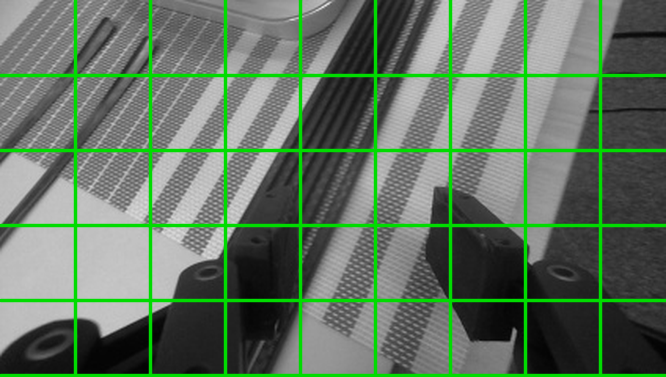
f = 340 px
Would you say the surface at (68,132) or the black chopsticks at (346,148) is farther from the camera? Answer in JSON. {"value": "surface at (68,132)"}
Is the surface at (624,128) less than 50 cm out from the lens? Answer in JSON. {"value": false}
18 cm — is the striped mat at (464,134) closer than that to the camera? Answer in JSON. {"value": true}
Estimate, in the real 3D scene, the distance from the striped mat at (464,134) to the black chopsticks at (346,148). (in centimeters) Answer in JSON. {"value_cm": 5.0}
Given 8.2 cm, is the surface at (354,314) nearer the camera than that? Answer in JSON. {"value": false}
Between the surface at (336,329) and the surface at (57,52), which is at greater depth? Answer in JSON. {"value": "surface at (57,52)"}
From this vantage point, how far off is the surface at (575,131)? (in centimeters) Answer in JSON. {"value_cm": 15.6}
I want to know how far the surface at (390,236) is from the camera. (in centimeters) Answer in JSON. {"value_cm": 13.2}
